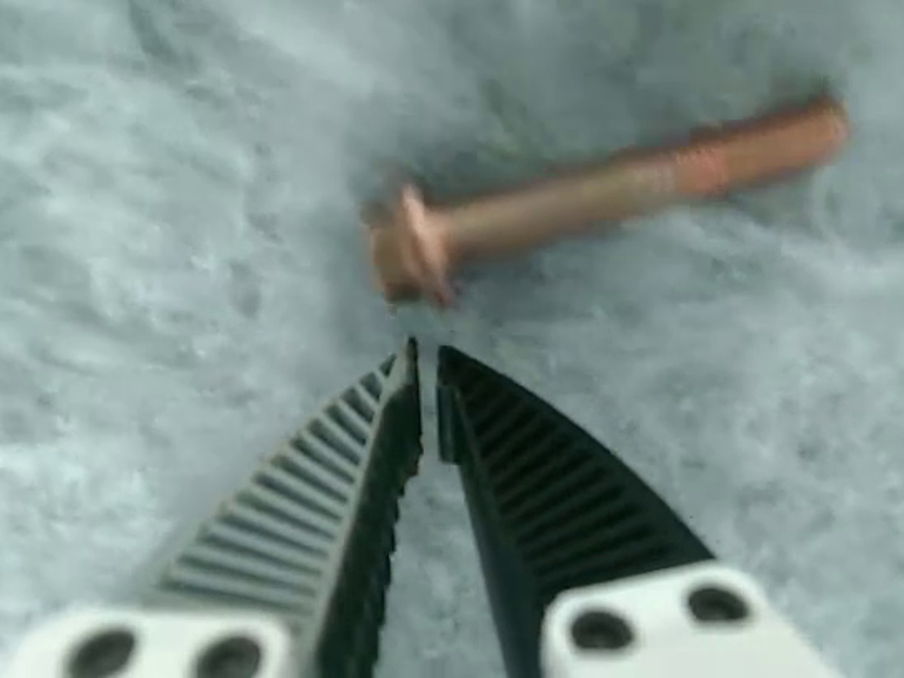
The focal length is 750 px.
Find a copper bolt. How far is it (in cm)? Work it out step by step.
Location: (610, 188)
Edge pixels: (370, 255), (833, 155)
Size in pixels = sqrt((833 - 370)^2 + (255 - 155)^2) = 474 px
Physical size: about 7.8 cm
Depth = focal length * physical size / size in pixels = 750 * 7.8 / 474 = 12.3 cm
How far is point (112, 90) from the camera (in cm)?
11.8
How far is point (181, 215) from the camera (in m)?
0.12
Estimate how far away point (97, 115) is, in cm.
11.9
